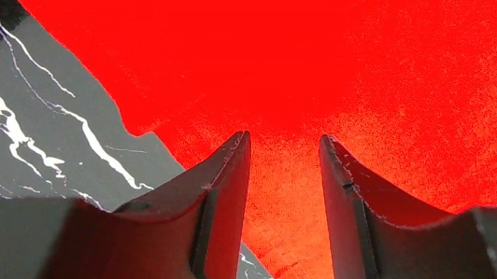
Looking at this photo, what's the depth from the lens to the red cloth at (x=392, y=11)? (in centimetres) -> 14.3
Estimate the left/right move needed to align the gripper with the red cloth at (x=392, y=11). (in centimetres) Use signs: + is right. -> 4.2
